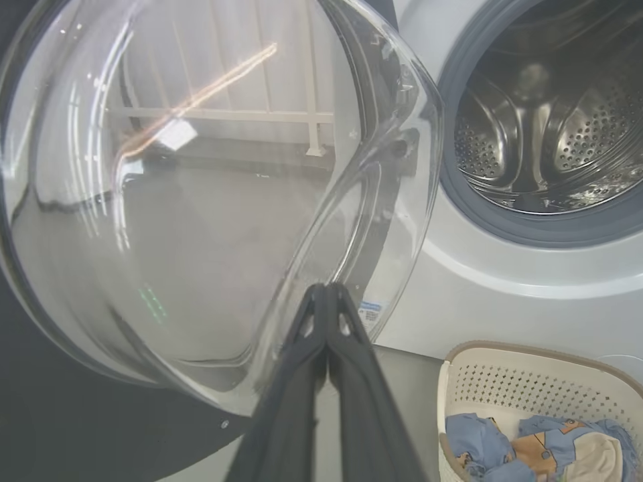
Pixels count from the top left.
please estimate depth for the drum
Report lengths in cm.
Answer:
58.9cm
